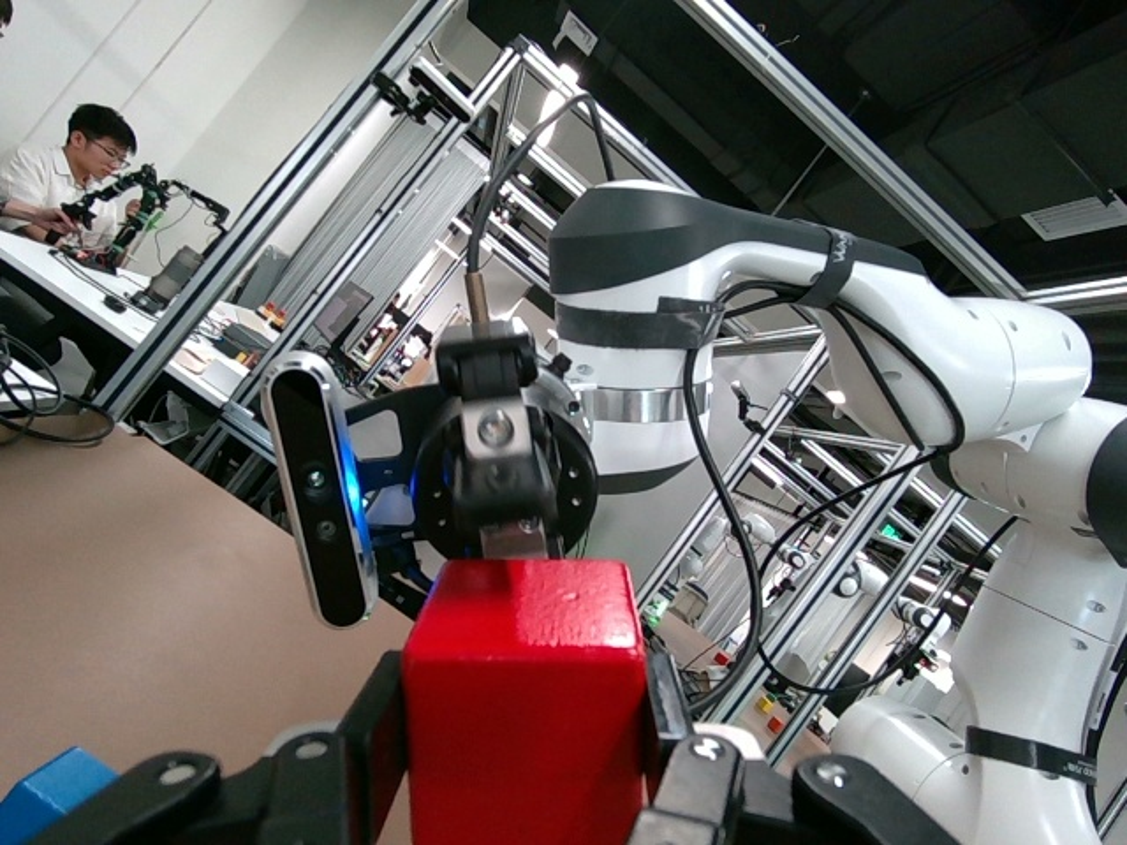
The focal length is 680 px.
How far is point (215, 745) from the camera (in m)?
0.604
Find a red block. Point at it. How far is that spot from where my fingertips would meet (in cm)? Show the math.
Where the fingertips would meet: pixel (526, 687), depth ≈ 16.4 cm
Red block: pixel (522, 655), depth ≈ 14.0 cm
Forward = object depth − fingertip depth = 14.0 − 16.4 = -2.4 cm
Right of the fingertips ≈ 0.1 cm
Down from the fingertips ≈ -1.6 cm
Total distance = √(forward² + right² + down²) = √((-2.4)² + 0.1² + (-1.6)²) = 2.9 cm
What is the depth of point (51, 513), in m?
0.756
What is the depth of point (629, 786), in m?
0.143
